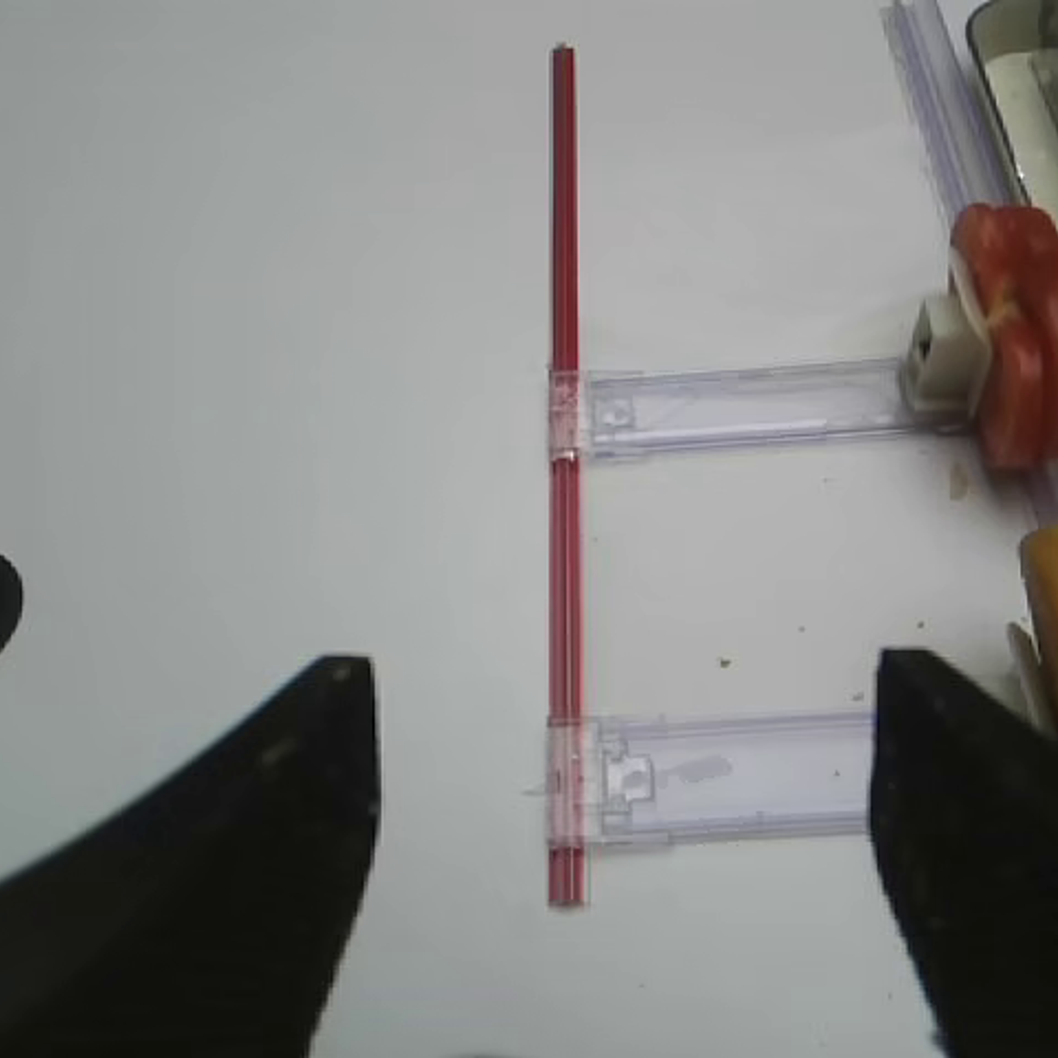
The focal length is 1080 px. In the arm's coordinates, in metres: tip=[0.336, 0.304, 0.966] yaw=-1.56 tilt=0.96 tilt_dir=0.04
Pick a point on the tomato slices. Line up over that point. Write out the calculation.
Tomato slices: pixel (1034, 331)
Where the gripper would land: (648, 991)
Error right in the image ≈ 0.109 m
Error up in the image ≈ 0.150 m
Image right, in the arm's axes = (cos(yaw), sin(yaw)) = (cos(-1.56), sin(-1.56)) = (0.011, -1.000)
Image up, in the arm's axes = (-sin(yaw), cos(yaw)) = (1.000, 0.011)
Move = error right × image right + error up × image up = 0.109 × (0.011, -1.000) + 0.150 × (1.000, 0.011) = (0.151, -0.107) m
Goal = tip + move = (0.336, 0.304) + (0.151, -0.107) = (0.487, 0.197) m
Length of the move = √(0.151² + (-0.107)²) = 0.185 m
Lined up to begin with (within 0.02 m)? 0.185 ≥ 0.02, so no
